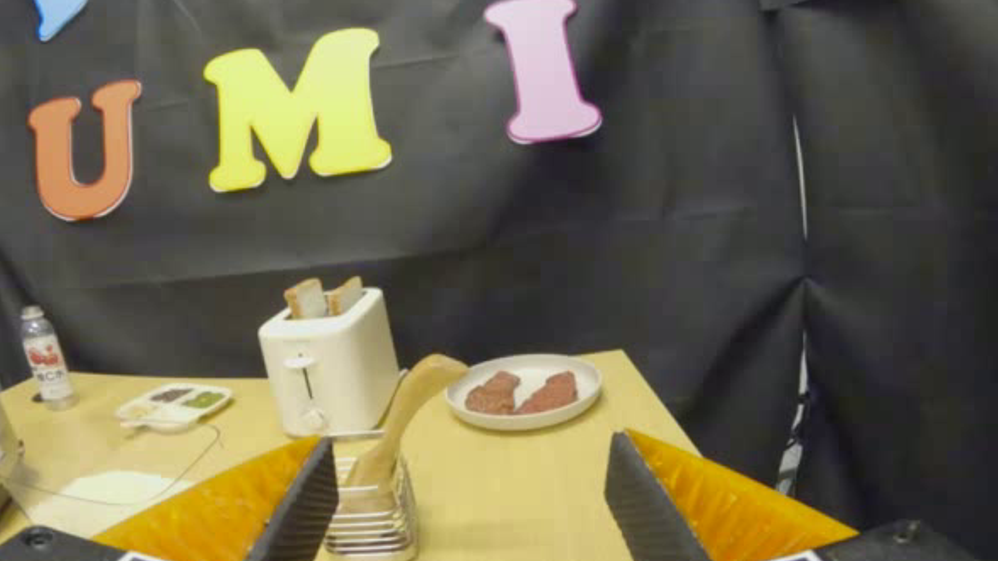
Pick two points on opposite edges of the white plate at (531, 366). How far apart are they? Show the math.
Actual size ≈ 20.4 cm
Edge pixels: (448, 402), (601, 383)
Size in the image = √((601 − 448)² + (402 − 383)²) = 154 px
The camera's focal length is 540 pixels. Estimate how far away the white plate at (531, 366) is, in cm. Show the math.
Depth = focal length × actual size / size in the image = 540 × 20.4 / 154 = 71.5 cm
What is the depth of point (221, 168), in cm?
96.2
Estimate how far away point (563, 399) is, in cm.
64.0
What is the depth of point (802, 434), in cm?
92.8
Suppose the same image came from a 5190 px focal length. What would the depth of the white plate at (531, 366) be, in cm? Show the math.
Depth = focal length × actual size / size in the image = 5190 × 20.4 / 154 = 687.5 cm
